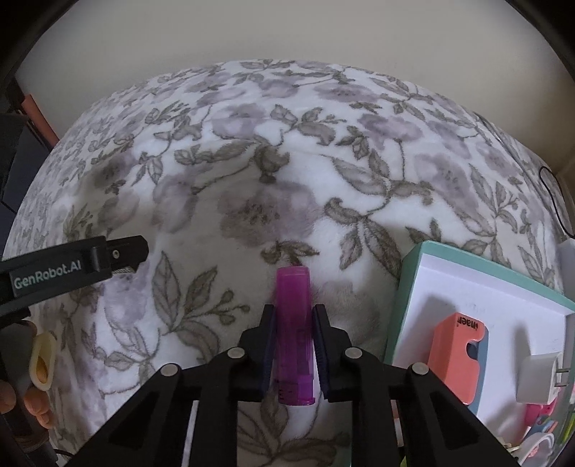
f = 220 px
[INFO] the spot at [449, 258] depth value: 11 cm
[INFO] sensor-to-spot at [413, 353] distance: 11 cm
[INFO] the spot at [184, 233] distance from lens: 15 cm
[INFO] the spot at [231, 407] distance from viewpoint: 5 cm
